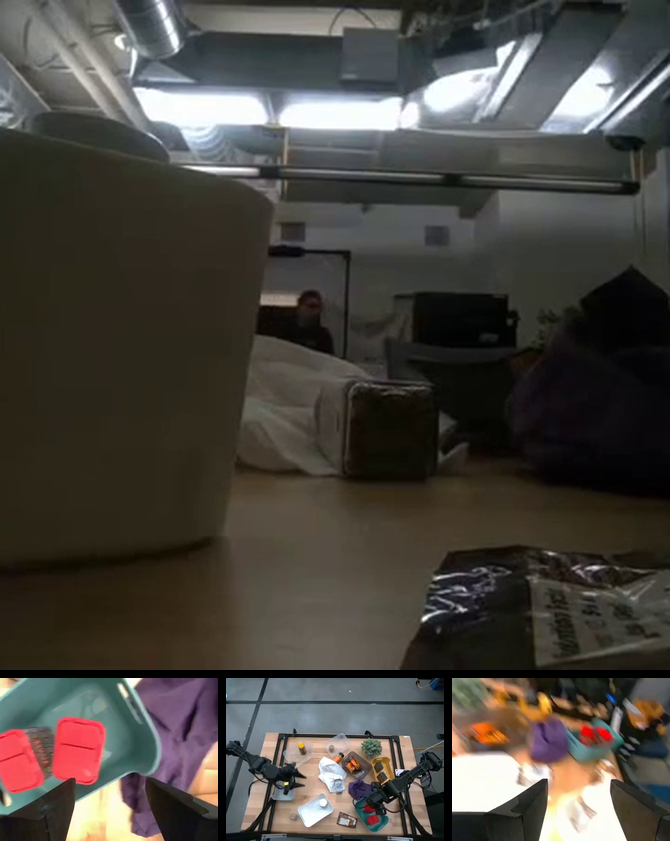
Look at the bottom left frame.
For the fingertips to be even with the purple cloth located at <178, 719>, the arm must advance 0.065 m.
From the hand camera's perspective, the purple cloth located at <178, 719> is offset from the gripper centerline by 0.041 m up.
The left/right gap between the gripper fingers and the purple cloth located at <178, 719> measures 0.077 m to the right.
